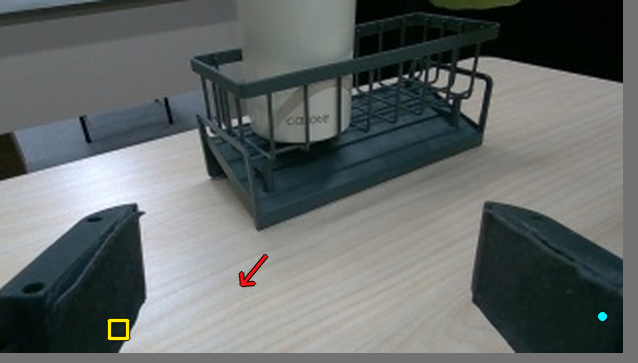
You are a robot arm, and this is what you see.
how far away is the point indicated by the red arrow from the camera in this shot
approx. 25.3 cm
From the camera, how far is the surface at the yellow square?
approx. 8.3 cm
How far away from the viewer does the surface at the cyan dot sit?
approx. 6.9 cm
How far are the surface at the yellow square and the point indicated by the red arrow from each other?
approx. 17.4 cm
